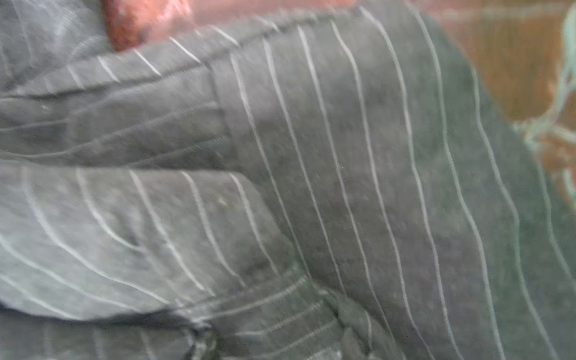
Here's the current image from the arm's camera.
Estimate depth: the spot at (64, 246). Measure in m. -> 0.068 meters
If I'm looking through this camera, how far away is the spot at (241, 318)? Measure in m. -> 0.079 meters
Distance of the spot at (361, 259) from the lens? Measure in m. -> 0.091 meters
